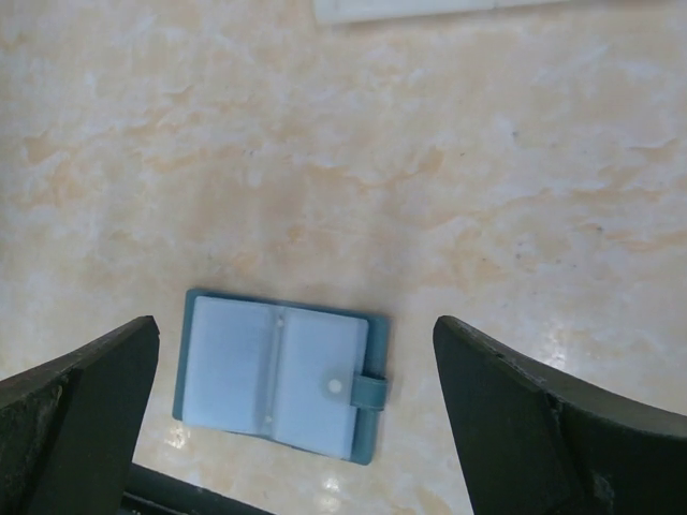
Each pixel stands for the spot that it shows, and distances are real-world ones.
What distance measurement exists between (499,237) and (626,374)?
0.116m

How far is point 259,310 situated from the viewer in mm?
340

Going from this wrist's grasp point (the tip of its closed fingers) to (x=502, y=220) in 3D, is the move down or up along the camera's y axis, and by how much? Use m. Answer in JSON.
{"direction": "up", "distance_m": 0.047}

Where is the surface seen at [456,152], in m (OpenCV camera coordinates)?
(0.079, -0.074, 0.335)

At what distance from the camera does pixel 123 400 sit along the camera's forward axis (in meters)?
0.114

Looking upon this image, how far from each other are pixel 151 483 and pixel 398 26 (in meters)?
0.407

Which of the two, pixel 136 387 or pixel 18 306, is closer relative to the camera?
pixel 136 387

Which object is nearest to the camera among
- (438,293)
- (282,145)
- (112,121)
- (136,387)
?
(136,387)

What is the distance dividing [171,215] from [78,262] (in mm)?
98

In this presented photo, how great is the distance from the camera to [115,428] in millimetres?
109

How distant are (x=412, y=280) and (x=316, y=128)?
0.136 meters

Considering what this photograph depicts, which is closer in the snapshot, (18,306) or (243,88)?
(243,88)

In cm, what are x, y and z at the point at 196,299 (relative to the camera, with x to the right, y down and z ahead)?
(-11.2, 3.2, 34.6)

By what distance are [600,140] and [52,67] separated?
458 mm

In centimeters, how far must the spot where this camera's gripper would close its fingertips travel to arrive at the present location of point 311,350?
18.6

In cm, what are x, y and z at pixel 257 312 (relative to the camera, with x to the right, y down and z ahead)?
(-6.5, 4.1, 34.0)

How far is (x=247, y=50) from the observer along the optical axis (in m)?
0.371

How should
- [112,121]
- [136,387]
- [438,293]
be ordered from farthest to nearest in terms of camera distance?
[112,121] > [438,293] > [136,387]

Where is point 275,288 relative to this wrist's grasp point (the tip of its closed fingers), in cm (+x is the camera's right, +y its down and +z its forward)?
(-3.7, 0.2, 20.3)

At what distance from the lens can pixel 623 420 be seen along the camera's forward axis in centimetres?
7.4

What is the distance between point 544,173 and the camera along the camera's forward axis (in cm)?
32.3

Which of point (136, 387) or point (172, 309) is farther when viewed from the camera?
point (172, 309)

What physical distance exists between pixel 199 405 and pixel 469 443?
0.879 feet

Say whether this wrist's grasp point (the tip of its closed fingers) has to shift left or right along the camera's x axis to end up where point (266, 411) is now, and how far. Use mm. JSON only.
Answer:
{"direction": "left", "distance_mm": 40}

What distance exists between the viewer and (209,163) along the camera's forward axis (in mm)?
370

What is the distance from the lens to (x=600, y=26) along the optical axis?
0.324 metres

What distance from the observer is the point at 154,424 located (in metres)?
0.362
